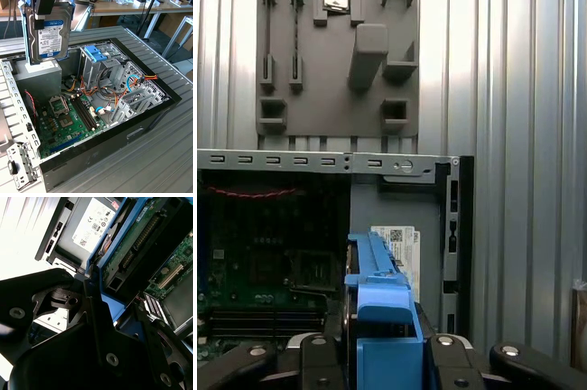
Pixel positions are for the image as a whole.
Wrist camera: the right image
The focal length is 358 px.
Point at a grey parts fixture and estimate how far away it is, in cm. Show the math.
Position in the image: (336, 57)
Opposite edges: (256, 49), (419, 49)
Span in the image = 419 - 256 = 163 px
Physical span ~ 20.5 cm
Distance from the camera = focal length * physical span / span in the image = 358 * 20.5 / 163 = 45.0 cm
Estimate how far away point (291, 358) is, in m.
0.107
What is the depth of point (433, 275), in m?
0.305
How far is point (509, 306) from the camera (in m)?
0.473
